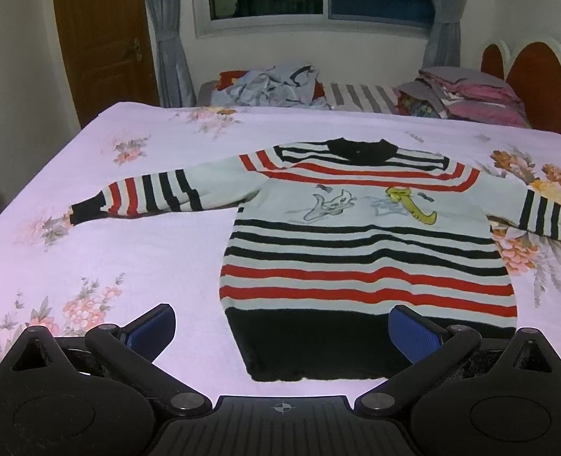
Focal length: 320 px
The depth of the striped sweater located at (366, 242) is 47 cm.
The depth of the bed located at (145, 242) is 49 cm.
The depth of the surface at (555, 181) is 59 cm.
